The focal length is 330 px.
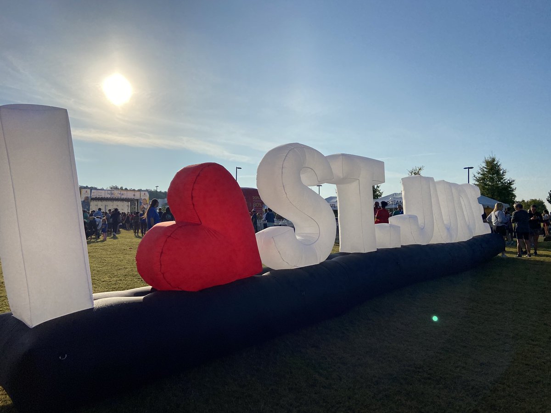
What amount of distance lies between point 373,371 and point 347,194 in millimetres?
2645

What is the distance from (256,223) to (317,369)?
13.7 m

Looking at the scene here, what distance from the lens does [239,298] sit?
2.78 m

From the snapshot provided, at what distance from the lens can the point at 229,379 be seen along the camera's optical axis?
245 cm

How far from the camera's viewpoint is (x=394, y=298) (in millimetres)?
4551

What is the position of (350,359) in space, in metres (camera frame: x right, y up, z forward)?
(0.62, -1.27, 2.76)

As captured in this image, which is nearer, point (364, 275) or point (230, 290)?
point (230, 290)

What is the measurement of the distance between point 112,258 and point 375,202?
8.54 meters

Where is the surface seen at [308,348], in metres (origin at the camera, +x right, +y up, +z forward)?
(0.29, -1.27, 2.97)

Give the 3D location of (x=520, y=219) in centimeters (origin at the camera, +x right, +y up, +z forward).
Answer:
(613, -32, 834)

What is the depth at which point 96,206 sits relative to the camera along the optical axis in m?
28.0

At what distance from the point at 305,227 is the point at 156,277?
198 cm

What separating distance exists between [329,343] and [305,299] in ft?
1.47

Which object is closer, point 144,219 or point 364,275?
point 364,275

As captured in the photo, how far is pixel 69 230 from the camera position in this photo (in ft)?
7.04

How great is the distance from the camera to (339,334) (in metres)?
3.30

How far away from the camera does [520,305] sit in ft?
14.3

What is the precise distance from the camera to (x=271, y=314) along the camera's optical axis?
292 centimetres

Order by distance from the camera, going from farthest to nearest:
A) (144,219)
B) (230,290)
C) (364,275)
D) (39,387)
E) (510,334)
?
1. (144,219)
2. (364,275)
3. (510,334)
4. (230,290)
5. (39,387)

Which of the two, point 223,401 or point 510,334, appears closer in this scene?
point 223,401

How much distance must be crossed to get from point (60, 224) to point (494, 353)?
356 cm

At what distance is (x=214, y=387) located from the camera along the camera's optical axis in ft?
7.64

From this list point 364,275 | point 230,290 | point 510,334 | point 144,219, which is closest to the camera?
point 230,290
